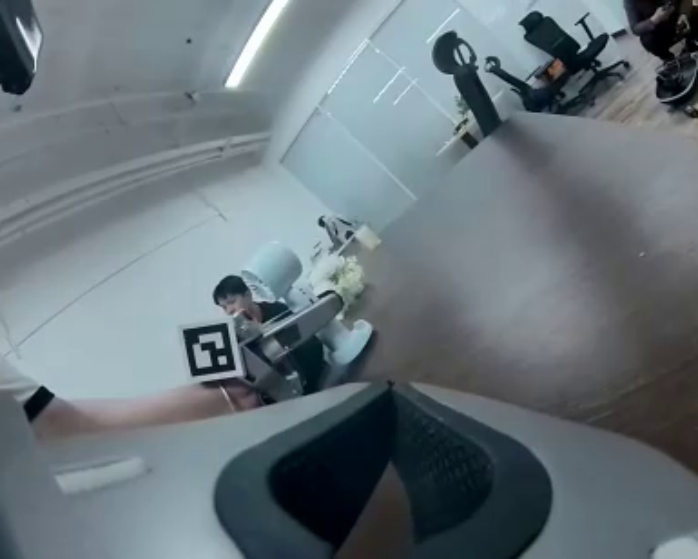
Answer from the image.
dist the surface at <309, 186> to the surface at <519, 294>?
414 cm
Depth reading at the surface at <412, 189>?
343 cm
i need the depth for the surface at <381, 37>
254 cm
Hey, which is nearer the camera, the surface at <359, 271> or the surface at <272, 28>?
The surface at <359, 271>
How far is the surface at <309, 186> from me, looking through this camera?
400 cm
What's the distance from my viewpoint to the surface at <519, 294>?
18 cm
